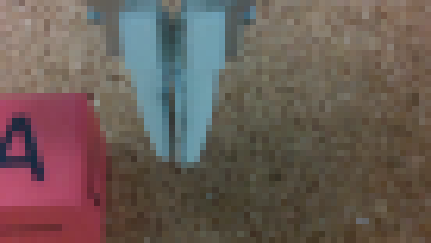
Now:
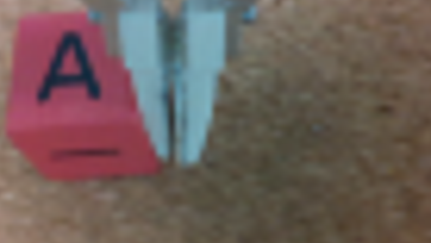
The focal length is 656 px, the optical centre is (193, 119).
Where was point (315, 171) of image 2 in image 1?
[208, 237]
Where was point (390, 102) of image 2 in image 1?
[281, 170]
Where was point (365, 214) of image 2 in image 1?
out of view
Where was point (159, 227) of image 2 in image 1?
out of view
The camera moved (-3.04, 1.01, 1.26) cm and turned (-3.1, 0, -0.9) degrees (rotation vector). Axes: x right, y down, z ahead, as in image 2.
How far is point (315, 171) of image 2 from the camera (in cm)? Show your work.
In image 1: (208, 237)
Lens distortion: small
Corrected for the turn = (208, 237) rotated by (3.1, 0, 0.9) degrees = (206, 201)
Parallax in x = 206 − 315 = -109 px
Pixels from centre = 206 − 193 = 13 px
Depth = (focal length × move right − pixels from centre × move ahead) / parallax = (656 × (-3.04) − 13 × 1.26) / (-109) = (-1994.24 − 16.38) / (-109) = -2010.62 / (-109) = 18.4 cm
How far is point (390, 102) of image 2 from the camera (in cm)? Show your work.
In image 1: (281, 170)
Lens distortion: small
Corrected for the turn = (281, 170) rotated by (3.1, 0, 0.9) degrees = (280, 136)
Parallax in x = 280 − 390 = -110 px
Pixels from centre = 280 − 193 = 87 px
Depth = (focal length × move right − pixels from centre × move ahead) / parallax = (656 × (-3.04) − 87 × 1.26) / (-110) = (-1994.24 − 109.62) / (-110) = -2103.86 / (-110) = 19.1 cm
